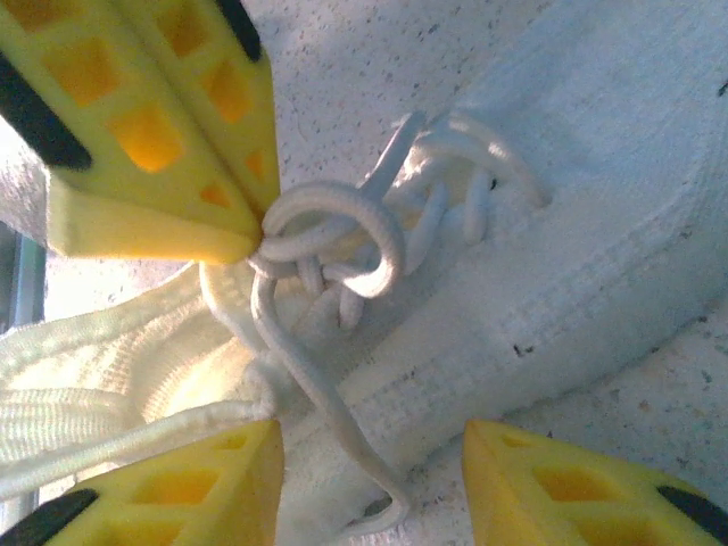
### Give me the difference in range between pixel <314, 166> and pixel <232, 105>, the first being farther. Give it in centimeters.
Around 11.7 cm, I think.

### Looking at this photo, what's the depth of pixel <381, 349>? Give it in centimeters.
Depth: 12.1 cm.

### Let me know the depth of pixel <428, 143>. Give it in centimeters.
Looks like 11.5 cm.

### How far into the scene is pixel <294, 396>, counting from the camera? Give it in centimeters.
That's 9.7 cm.

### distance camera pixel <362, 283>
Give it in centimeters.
9.6 cm, roughly.

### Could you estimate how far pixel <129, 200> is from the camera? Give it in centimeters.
Its depth is about 7.2 cm.

